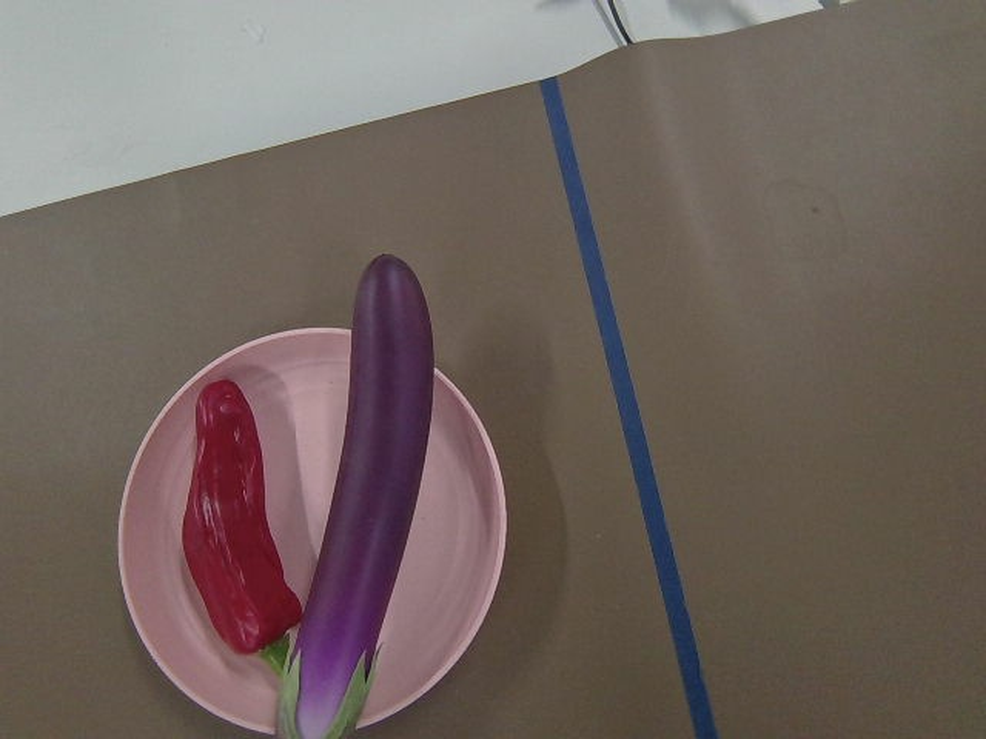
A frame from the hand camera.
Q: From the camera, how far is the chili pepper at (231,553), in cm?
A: 34.4 cm.
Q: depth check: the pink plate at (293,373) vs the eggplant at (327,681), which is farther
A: The pink plate.
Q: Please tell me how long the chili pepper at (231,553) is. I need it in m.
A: 0.131 m.
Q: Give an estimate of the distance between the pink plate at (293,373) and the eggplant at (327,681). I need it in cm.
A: 16.1 cm.
